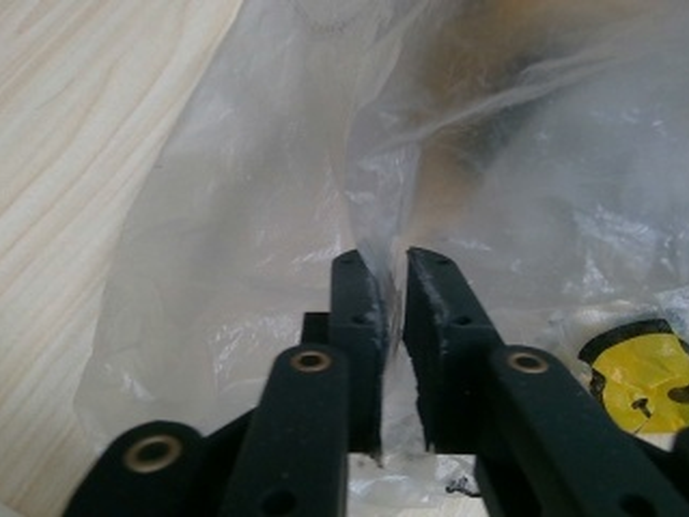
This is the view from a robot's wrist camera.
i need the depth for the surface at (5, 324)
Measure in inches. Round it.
7 inches.
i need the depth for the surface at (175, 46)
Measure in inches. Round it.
9 inches.
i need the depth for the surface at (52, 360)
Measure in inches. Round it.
7 inches.
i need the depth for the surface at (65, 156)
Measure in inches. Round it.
8 inches.
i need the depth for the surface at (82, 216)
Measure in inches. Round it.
8 inches.
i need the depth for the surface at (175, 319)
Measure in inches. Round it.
7 inches.
